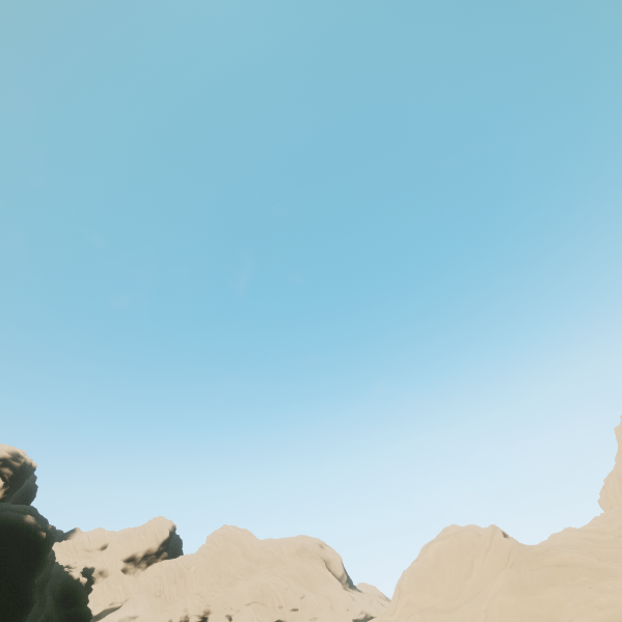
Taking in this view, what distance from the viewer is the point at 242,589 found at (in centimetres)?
6484

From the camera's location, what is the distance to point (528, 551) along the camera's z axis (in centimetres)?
1662

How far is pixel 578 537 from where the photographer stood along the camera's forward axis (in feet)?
62.3

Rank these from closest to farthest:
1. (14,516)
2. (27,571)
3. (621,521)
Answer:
(621,521), (27,571), (14,516)

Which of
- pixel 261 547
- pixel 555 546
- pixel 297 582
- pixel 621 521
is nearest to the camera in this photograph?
pixel 555 546

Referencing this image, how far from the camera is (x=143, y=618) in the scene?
63431 millimetres

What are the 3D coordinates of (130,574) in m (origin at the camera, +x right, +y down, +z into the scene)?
(-42.35, 62.10, 77.04)

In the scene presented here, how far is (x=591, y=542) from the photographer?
17.7 m

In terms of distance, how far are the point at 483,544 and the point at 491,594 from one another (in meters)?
4.78

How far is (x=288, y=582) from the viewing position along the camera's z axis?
6528cm

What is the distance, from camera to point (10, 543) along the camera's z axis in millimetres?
29550

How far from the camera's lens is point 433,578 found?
821 inches

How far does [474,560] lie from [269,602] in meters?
60.9

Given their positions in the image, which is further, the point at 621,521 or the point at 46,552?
the point at 46,552

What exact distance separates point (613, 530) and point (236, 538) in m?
81.3

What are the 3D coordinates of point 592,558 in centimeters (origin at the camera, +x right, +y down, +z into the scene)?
(1242, 1096, 1449)

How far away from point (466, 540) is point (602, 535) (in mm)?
7552

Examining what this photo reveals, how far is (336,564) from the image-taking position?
7243 cm

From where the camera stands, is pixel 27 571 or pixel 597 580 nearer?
pixel 597 580

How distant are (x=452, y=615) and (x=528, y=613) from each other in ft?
19.7

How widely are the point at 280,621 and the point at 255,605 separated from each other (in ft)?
18.8

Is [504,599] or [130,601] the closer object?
[504,599]

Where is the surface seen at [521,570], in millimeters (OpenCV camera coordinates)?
(10140, 12546, 15786)
